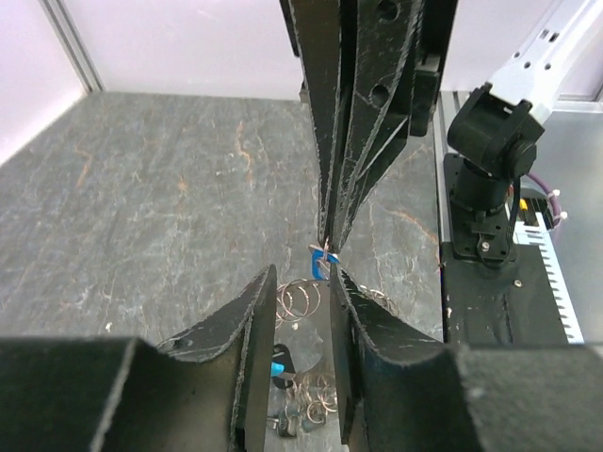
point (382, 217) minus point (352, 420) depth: 40.7 centimeters
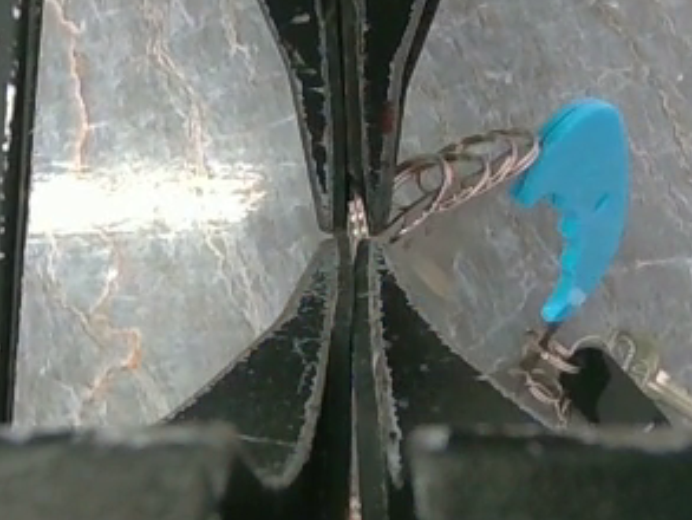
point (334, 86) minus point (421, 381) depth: 5.6 centimeters
